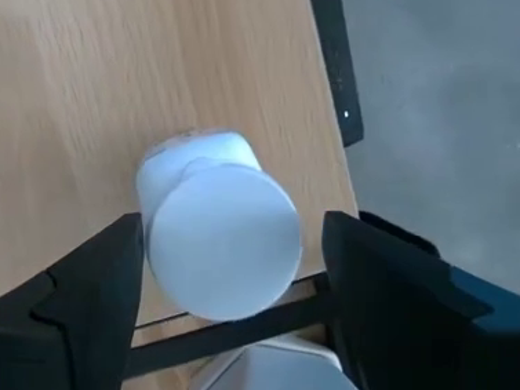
Prompt: tool tip to the white bottle at pixel (217,229), distance please
Measure in cm. Digits only.
Response: 0.8

